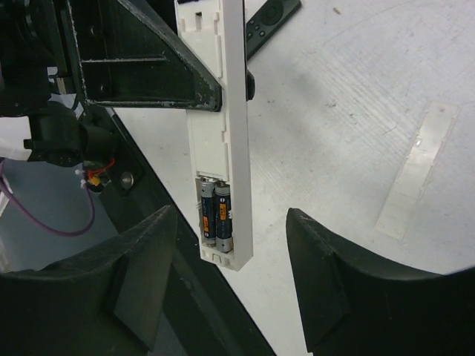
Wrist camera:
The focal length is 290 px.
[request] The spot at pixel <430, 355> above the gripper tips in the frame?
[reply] No.
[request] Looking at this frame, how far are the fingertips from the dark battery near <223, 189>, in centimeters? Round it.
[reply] It measures 2 cm.
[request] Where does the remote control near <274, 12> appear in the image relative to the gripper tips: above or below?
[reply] In the image, the remote control near <274, 12> is above the gripper tips.
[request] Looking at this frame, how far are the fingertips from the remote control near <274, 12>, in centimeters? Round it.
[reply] It measures 32 cm.
